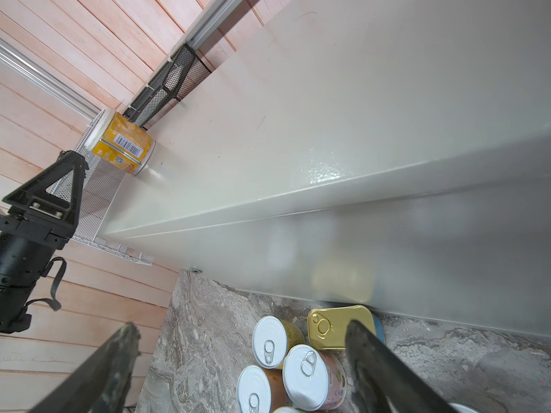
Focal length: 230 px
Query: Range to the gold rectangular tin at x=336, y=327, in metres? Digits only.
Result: 0.369
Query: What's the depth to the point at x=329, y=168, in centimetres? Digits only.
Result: 10.7
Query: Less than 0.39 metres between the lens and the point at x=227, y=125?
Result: yes
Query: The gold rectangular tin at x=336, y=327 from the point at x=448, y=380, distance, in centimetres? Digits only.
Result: 13.0
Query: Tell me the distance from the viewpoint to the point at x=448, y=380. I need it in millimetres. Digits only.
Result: 323
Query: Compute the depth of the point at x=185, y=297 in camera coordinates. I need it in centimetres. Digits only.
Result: 69.2
